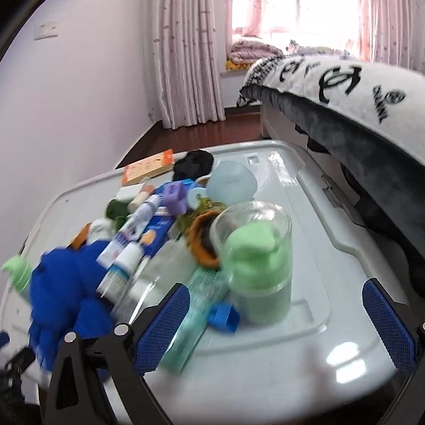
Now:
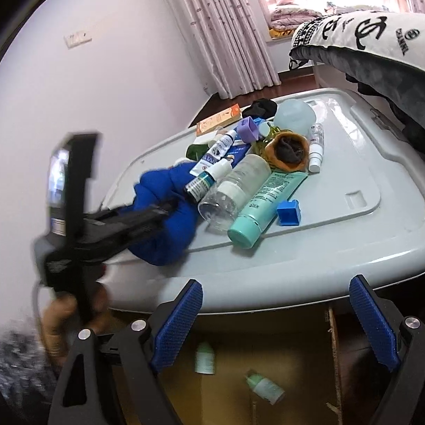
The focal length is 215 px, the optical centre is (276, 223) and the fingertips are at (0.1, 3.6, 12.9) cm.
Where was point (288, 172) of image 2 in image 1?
[217, 270]
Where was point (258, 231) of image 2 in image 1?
[186, 349]
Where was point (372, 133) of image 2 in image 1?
[322, 211]
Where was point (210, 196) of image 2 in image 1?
[124, 304]
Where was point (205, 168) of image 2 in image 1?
[116, 255]
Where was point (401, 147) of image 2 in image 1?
[356, 234]
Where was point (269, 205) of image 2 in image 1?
[198, 315]
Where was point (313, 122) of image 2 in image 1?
[252, 191]
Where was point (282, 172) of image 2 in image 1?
[210, 269]
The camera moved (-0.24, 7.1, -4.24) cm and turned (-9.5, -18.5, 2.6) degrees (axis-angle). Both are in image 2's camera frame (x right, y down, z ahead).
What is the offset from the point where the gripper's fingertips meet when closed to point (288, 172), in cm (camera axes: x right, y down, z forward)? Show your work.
Match in image 1: (217, 270)
Lens distortion: small
Corrected for the turn = (217, 270) rotated by (9.5, 18.5, -2.6) degrees = (290, 233)
Shift in y = 233 − 172 = 61 px
Pixels from centre = 233 − 223 = 10 px
Depth = (focal length × move down − pixels from centre × move ahead) ÷ shift = (215 × 7.1 − 10 × (-4.24)) ÷ 61 = (1526.5 − (-42.4)) ÷ 61 = 1568.9 ÷ 61 = 25.7 cm
Right of the camera = (x − centre x) × depth ÷ focal length = (288 − 276) × 25.7 ÷ 215 = 1.4 cm
Down from the camera = (y − centre y) × depth ÷ focal length = (172 − 223) × 25.7 ÷ 215 = -6.1 cm
Offset = (right, down, depth) − fingertips = (1.4, -6.1, 25.7) − (0.1, 3.6, 12.9) = (1.3, -9.7, 12.8) cm
Would the fingertips close on that exact spot? no
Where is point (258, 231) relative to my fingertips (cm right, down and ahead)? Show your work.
Match in image 1: (186, 349)
Lens distortion: too large to triangulate
Depth ≈ 20.0 cm
Right of the camera = (x − centre x) × depth ÷ focal length = (258 − 276) × 20.0 ÷ 215 = -1.7 cm
Down from the camera = (y − centre y) × depth ÷ focal length = (231 − 223) × 20.0 ÷ 215 = 0.7 cm
Offset = (right, down, depth) − fingertips = (-1.7, 0.7, 20.0) − (0.1, 3.6, 12.9) = (-1.8, -2.9, 7.1) cm
Would the fingertips close on that exact spot? no
